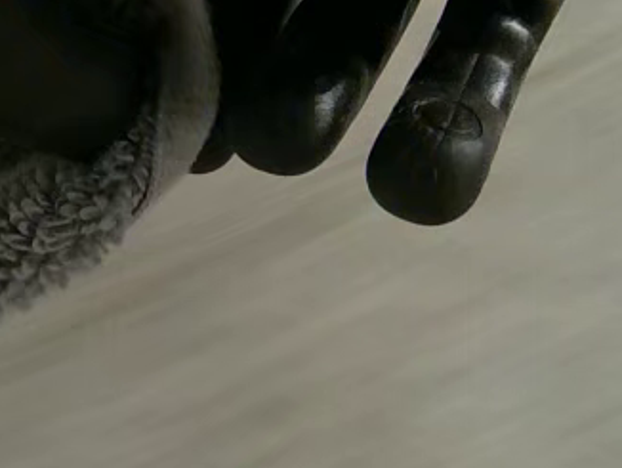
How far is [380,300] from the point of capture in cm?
60.2

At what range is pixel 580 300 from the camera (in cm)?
62.2

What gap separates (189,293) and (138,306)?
4.2cm

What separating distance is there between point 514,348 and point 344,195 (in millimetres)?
175

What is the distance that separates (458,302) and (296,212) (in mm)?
144

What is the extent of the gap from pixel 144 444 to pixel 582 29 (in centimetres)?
52.5

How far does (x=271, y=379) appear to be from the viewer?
56.9 centimetres

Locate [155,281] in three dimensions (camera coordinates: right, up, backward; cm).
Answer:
(-12.3, -3.8, -58.5)

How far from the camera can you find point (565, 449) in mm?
578

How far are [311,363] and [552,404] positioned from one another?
0.18m

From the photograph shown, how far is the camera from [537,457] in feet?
1.88

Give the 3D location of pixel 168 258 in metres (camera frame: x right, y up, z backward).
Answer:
(-0.114, -0.020, -0.593)

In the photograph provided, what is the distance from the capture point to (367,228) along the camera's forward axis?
623 millimetres

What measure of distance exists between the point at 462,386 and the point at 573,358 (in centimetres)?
8.8

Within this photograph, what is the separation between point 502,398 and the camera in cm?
58.6

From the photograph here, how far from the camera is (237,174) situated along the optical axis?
2.064 feet

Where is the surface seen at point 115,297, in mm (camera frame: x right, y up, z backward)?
(-153, -49, -576)

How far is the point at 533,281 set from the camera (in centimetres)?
62.3
